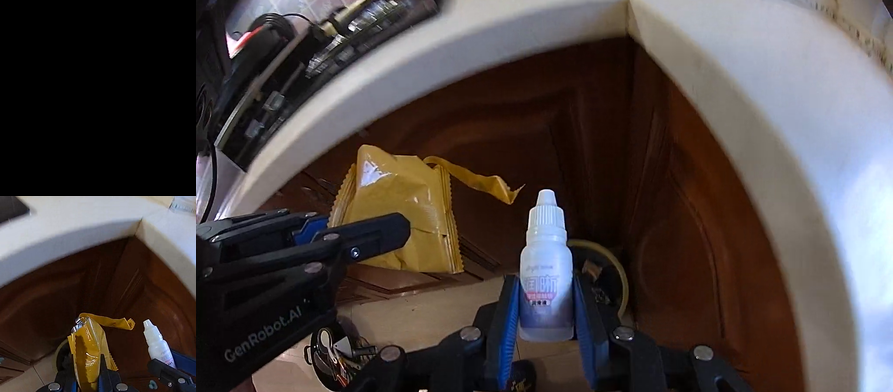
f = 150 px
the spot at 149,331 observed depth:
6.1 inches
depth reading for the pale floor at pixel 9,389:
22.6 inches
range delta the spot at 79,268 minus the bench at pixel 61,215:
3.5 inches
